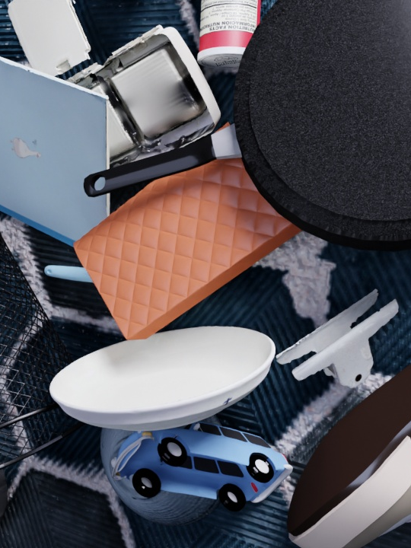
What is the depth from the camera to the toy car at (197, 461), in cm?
57.6
